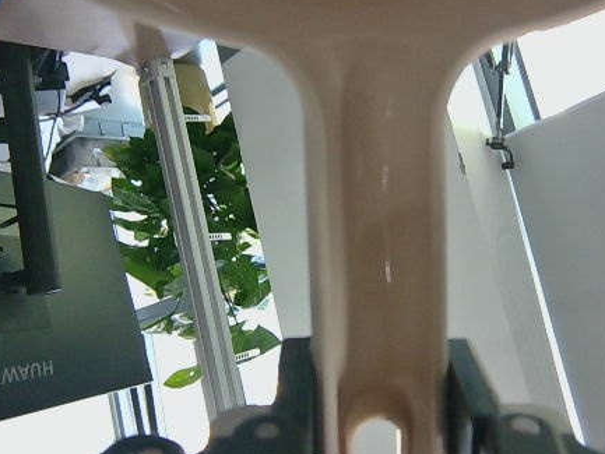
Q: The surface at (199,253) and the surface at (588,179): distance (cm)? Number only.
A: 133.3
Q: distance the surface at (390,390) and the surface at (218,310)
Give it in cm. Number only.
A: 67.8
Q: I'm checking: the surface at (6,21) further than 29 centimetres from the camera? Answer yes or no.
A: yes
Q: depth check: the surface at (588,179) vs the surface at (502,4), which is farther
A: surface at (588,179)
